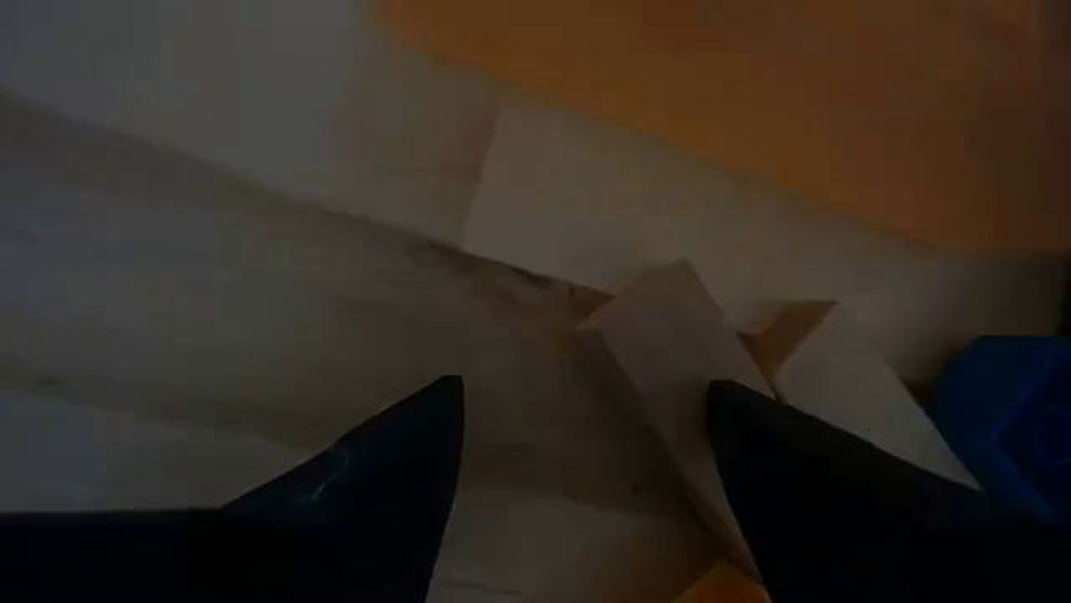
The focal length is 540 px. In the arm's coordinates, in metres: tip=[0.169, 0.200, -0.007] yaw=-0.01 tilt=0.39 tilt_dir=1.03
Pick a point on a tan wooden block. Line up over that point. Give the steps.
Tan wooden block: pixel (671, 360)
Spot straight below the gripper: (587, 392)
Offset right in the image ≈ 0.016 m
Offset up in the image ≈ 0.007 m
Image right, in the arm's axes = (cos(yaw), sin(yaw)) = (cos(-0.01), sin(-0.01)) = (1.000, -0.010)
Image up, in the arm's axes = (-sin(yaw), cos(yaw)) = (0.010, 1.000)
Move = offset right * image right + offset up * image up = 0.016 * (1.000, -0.010) + 0.007 * (0.010, 1.000) = (0.016, 0.007) m
New position = tip + move = (0.169, 0.200) + (0.016, 0.007) = (0.185, 0.207) m
Distance to move = sqrt(0.016^2 + 0.007^2) = 0.017 m
Lined up before the move (within 0.02 m)? 0.017 < 0.02, so yes
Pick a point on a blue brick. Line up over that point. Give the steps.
Blue brick: pixel (1011, 402)
Spot straight below the gripper: (587, 392)
Offset right in the image ≈ 0.096 m
Offset up in the image ≈ -0.004 m
Image right, in the arm's axes = (cos(yaw), sin(yaw)) = (cos(-0.01), sin(-0.01)) = (1.000, -0.010)
Image up, in the arm's axes = (-sin(yaw), cos(yaw)) = (0.010, 1.000)
Move = offset right * image right + offset up * image up = 0.096 * (1.000, -0.010) + (-0.004) * (0.010, 1.000) = (0.096, -0.005) m
New position = tip + move = (0.169, 0.200) + (0.096, -0.005) = (0.265, 0.195) m
Distance to move = sqrt(0.096^2 + (-0.005)^2) = 0.096 m
Lined up before the move (within 0.02 m)? 0.096 >= 0.02, so no
